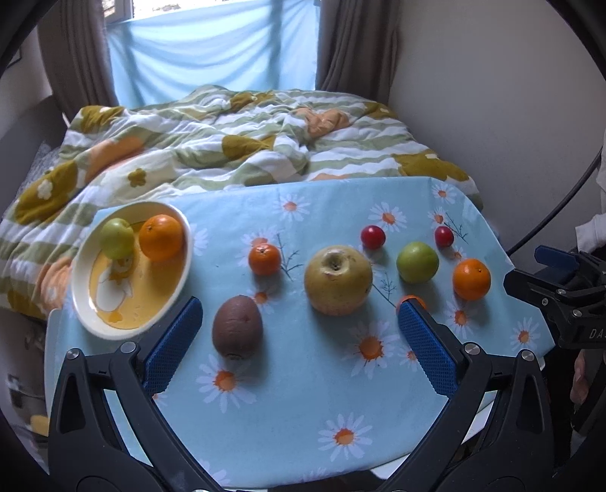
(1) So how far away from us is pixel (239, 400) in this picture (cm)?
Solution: 17.7 cm or so.
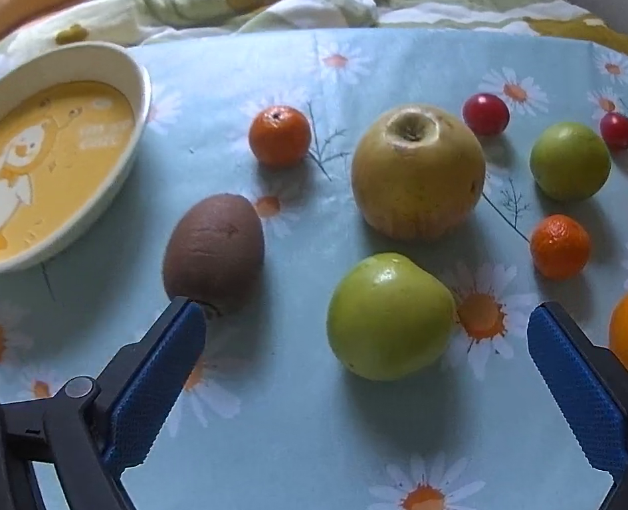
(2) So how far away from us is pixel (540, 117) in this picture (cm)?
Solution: 26.7 cm or so.
